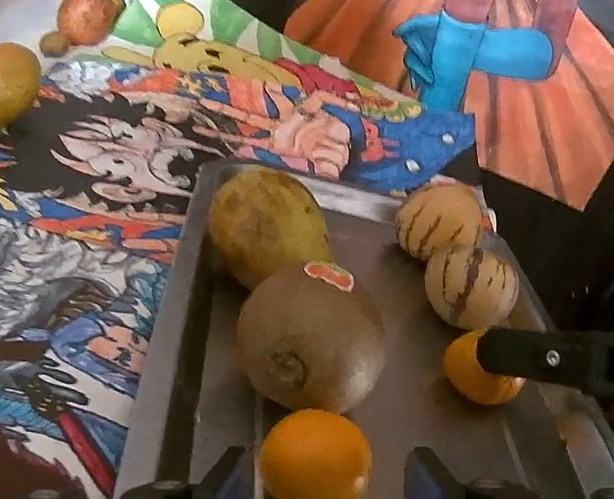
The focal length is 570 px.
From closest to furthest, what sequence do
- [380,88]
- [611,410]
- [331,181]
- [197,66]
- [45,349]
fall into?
[45,349] → [331,181] → [197,66] → [380,88] → [611,410]

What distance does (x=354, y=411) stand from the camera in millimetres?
219

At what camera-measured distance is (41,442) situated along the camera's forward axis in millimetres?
149

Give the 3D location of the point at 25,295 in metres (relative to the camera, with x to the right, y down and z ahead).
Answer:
(-0.114, 0.016, 0.211)

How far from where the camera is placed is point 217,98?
451mm

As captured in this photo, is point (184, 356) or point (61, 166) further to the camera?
point (61, 166)

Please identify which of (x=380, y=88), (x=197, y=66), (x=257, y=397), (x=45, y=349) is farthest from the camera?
(x=380, y=88)

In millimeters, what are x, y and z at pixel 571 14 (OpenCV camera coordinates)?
(412, -388, 787)

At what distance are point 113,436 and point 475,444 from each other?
145mm

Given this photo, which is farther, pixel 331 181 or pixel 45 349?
pixel 331 181

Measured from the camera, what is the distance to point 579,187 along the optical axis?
3.059 ft

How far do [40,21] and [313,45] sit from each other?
44.4 centimetres

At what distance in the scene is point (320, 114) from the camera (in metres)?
0.459

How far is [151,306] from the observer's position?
0.228 meters

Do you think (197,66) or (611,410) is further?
(611,410)

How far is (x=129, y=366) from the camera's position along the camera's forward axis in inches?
7.57

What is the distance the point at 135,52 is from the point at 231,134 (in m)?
0.212

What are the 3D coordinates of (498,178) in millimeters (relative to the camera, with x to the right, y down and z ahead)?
(326, -127, 939)

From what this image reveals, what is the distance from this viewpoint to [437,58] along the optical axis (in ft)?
2.781

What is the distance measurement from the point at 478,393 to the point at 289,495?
0.112m

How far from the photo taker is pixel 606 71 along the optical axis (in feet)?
2.701

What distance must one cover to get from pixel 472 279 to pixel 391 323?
46 mm

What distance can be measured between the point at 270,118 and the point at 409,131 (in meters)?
0.115
